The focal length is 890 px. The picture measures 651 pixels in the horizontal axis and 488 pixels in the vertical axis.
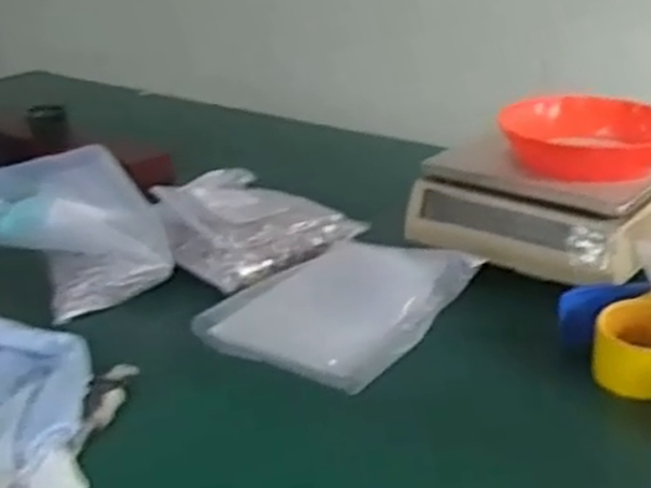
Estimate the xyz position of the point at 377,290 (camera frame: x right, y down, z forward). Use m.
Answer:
(0.053, 0.047, 0.905)

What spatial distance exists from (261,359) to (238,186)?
345mm

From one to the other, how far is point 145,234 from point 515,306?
38.4 cm

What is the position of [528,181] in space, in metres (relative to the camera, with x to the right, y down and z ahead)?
(0.215, -0.067, 0.924)

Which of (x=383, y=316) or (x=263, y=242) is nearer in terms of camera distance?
(x=383, y=316)

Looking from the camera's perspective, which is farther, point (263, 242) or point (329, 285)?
point (263, 242)

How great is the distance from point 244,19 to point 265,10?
57 mm

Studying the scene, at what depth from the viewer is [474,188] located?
956mm

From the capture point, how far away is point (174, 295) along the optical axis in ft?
3.14

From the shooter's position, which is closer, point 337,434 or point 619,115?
point 337,434

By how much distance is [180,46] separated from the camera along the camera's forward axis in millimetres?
1939

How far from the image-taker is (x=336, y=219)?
3.414 feet

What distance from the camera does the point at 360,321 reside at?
35.28 inches

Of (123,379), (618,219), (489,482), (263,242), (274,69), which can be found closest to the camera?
(489,482)

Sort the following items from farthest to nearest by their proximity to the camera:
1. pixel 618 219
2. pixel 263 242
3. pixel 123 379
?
pixel 263 242 > pixel 618 219 > pixel 123 379

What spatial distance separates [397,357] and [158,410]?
20.9 centimetres

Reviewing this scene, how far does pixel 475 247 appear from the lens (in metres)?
0.98

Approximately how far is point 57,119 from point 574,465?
950 millimetres

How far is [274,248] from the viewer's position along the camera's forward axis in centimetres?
99.7

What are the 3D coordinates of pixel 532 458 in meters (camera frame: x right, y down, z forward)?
(0.161, 0.168, 0.681)

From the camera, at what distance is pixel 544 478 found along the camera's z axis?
0.67 metres

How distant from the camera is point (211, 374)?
79.4cm

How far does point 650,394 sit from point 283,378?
0.32 metres
